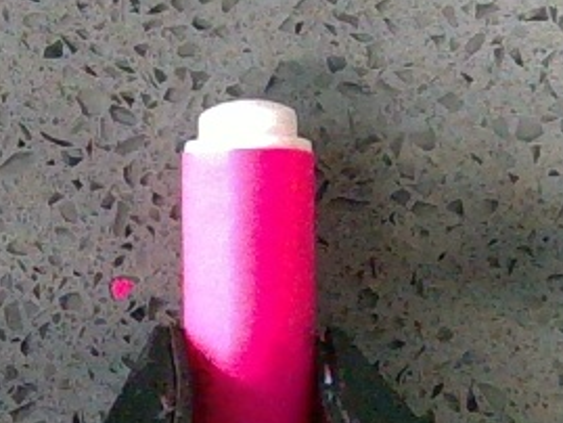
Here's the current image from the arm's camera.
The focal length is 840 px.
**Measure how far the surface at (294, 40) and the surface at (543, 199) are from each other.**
roughly 37 millimetres

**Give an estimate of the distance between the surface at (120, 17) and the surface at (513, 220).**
roughly 55 millimetres

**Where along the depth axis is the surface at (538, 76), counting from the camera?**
roughly 109 millimetres

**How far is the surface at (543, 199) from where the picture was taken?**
roughly 109 millimetres

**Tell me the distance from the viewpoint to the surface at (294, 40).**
roughly 106 millimetres

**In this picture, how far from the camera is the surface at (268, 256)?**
roughly 89 millimetres

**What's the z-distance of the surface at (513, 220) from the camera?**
roughly 109 millimetres

